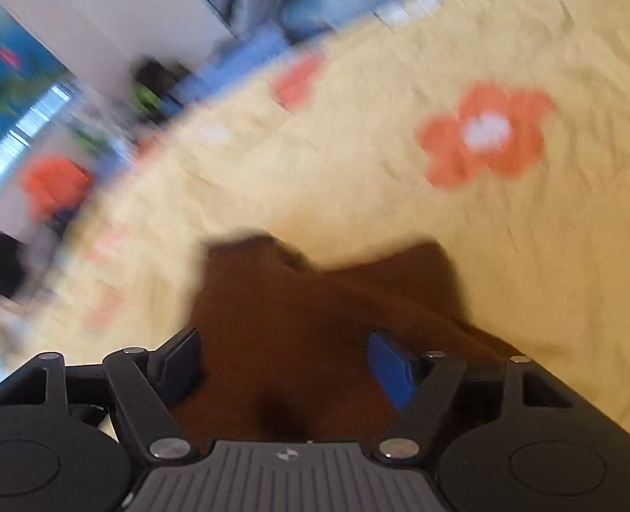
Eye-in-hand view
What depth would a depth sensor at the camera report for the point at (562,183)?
I'd say 6.5 inches.
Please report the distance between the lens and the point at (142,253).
The camera is 17.3 inches from the point at (142,253).
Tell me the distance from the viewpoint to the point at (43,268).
31.4 inches or so.
